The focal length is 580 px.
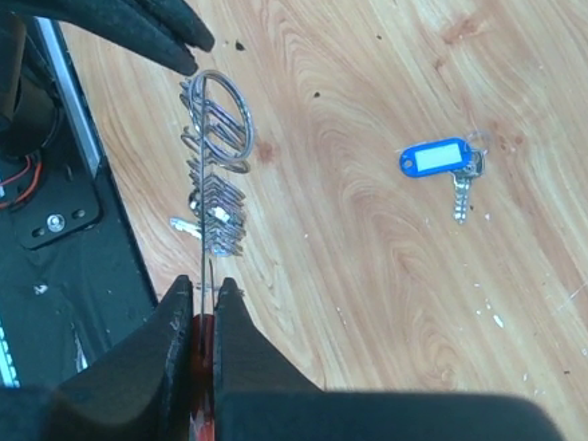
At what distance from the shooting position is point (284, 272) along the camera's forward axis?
413mm

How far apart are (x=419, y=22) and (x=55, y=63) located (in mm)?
290

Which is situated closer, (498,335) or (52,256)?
(498,335)

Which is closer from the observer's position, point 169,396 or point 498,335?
point 169,396

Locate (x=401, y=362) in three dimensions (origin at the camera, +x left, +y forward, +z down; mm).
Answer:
(-70, 396, 95)

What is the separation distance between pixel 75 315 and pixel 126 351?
1.163 ft

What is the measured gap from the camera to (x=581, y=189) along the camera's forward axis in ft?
1.340

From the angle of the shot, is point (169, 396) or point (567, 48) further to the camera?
point (567, 48)

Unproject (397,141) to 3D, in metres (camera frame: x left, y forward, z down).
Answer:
(-0.072, 0.424, -0.057)

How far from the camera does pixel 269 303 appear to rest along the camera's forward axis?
0.409 m

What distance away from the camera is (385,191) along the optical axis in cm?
41.8

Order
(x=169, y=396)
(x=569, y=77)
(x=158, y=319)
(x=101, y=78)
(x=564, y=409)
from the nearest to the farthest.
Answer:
(x=169, y=396) < (x=158, y=319) < (x=564, y=409) < (x=569, y=77) < (x=101, y=78)

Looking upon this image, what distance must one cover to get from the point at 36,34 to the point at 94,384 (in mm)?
466

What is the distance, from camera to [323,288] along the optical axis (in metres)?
0.409

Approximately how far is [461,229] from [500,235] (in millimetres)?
25

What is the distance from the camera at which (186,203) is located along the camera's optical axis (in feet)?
1.405

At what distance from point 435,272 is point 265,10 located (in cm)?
23.8

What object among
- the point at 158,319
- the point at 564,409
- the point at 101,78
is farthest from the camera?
the point at 101,78

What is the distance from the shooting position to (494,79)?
0.427 meters

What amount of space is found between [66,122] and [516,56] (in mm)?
340

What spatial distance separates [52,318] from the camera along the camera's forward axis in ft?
1.364

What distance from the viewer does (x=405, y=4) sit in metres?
0.443

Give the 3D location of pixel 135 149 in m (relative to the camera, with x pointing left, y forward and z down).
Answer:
(0.124, 0.439, -0.055)
